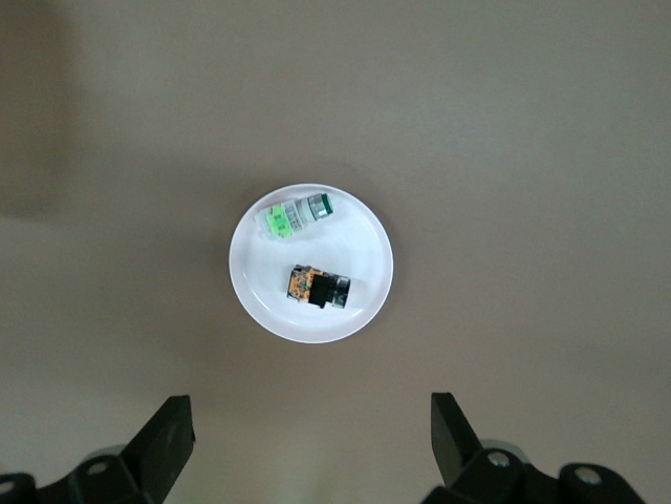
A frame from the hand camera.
Work out how far the gripper fingertips are from the plate located at (346, 244).
(A) 14.1cm (B) 30.4cm (C) 65.9cm
B
